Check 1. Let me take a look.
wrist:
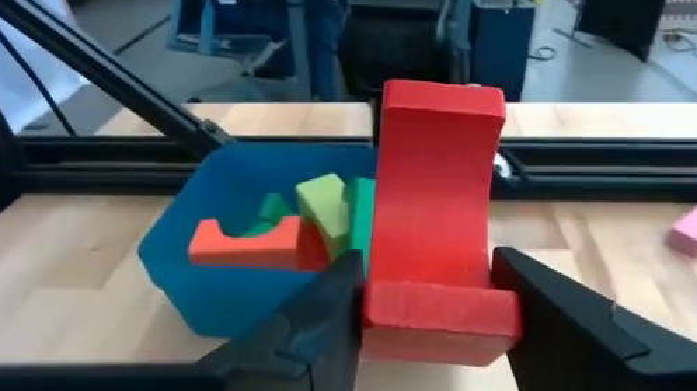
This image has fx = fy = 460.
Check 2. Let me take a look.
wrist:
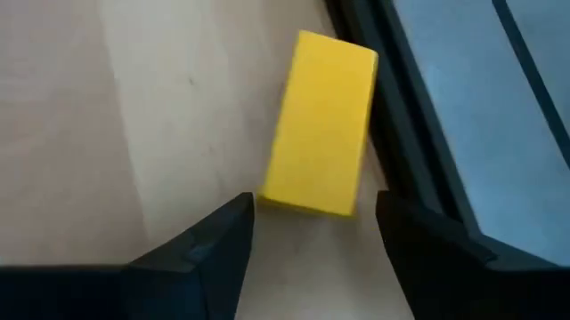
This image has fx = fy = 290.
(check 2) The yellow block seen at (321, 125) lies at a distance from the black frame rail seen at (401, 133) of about 41 millimetres.
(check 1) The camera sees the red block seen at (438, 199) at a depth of 111 millimetres.
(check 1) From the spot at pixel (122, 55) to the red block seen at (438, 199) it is 3615 millimetres.
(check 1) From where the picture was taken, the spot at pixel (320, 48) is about 1790 millimetres away.
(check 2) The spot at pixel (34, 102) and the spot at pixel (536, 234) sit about 217 millimetres from each other.
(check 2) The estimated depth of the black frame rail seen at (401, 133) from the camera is 114 millimetres.
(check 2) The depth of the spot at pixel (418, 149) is 114 millimetres.
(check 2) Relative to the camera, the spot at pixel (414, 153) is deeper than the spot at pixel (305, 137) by 22 millimetres.
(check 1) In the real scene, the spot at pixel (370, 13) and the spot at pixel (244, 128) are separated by 241 millimetres, point to point.
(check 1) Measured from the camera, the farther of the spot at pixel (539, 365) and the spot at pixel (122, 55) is the spot at pixel (122, 55).
